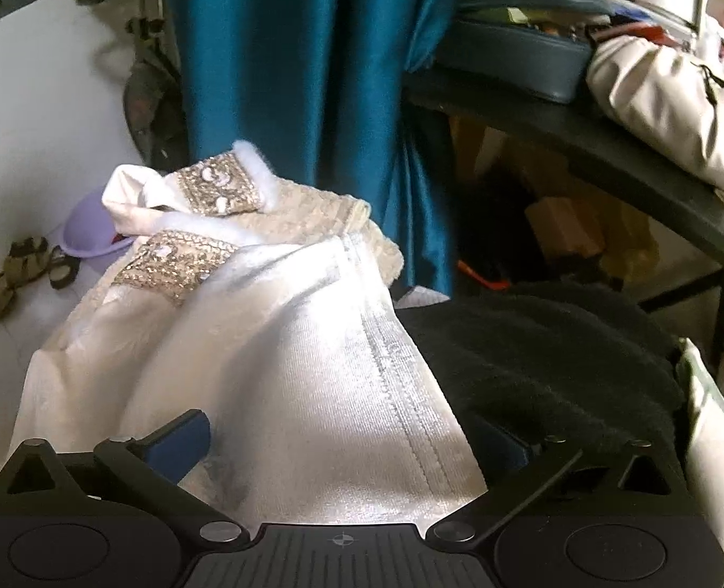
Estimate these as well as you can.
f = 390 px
camera to the spot at x=129, y=205 distance pls
Write numbers in words. thirteen inches
How far is the spot at x=279, y=405 from where the picture was taken? Write numbers in words. five inches
Guess how far the spot at x=649, y=252 is from the lens. Write numbers in words. twenty-five inches
what is distance between the spot at x=224, y=278 and the spot at x=472, y=75
Write numbers in words. thirteen inches
The spot at x=86, y=155 is how far from the camera? Write numbers in words. fifty-one inches
By how much does the camera's distance to the spot at x=472, y=75 exceed its distance to the spot at x=224, y=278? Write numbers in words. six inches
What's the camera depth reading for the spot at x=425, y=168? Write numbers in words. seventeen inches
how far the spot at x=425, y=168 from the spot at x=86, y=155
Write numbers in words. sixty inches
